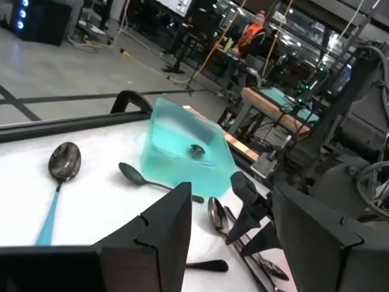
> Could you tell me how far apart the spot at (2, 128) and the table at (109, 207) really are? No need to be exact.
19 cm
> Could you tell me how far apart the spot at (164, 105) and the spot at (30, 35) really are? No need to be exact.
278 cm
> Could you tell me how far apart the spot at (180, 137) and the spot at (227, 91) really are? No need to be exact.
349 cm
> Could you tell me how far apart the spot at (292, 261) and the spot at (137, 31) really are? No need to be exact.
563 cm
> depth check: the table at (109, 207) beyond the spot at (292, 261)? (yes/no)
Yes
